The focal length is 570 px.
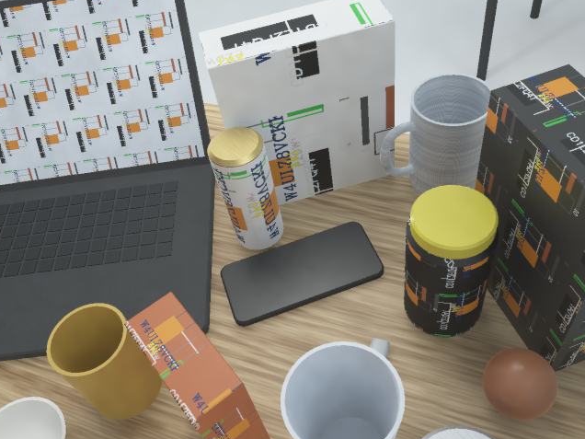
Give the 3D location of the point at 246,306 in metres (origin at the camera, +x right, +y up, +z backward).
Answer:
(-0.046, -0.086, -0.564)

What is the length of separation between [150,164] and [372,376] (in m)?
0.406

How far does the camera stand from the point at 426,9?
80.70 inches

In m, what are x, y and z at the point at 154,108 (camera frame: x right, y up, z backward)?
(-0.163, 0.131, -0.681)

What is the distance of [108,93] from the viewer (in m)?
0.677

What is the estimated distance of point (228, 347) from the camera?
546mm

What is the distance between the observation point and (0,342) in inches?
22.49

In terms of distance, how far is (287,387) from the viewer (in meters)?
0.397

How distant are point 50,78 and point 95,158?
0.103 metres

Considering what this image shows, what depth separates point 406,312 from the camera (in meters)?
0.536

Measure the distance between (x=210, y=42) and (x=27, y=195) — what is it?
33.2cm

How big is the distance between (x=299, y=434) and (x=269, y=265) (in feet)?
0.718

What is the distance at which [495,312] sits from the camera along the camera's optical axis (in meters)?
0.532

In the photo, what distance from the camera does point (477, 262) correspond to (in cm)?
43.3

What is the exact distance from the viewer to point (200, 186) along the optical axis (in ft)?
2.216

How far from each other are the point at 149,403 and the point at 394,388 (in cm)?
23.9

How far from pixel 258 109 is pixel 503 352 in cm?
30.8

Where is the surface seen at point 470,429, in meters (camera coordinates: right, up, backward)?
(0.137, -0.161, -0.434)
